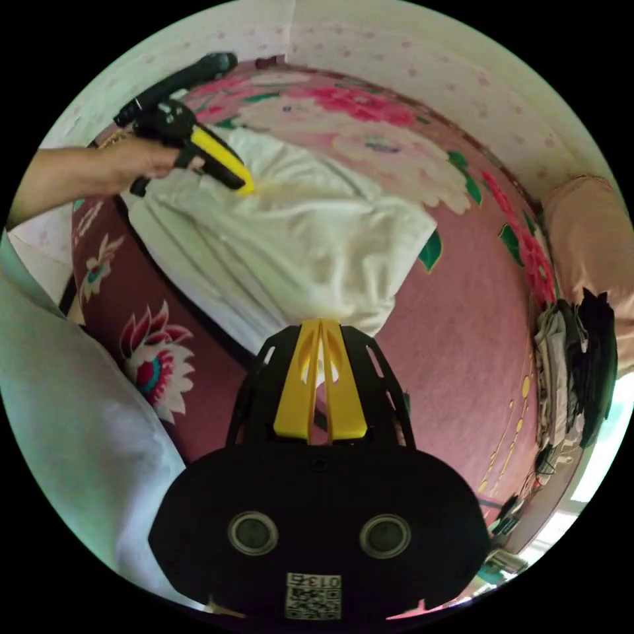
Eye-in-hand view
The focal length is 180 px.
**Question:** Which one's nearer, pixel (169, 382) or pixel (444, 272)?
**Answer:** pixel (169, 382)

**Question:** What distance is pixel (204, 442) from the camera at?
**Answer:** about 0.196 m

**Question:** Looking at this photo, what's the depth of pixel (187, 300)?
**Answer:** about 0.220 m

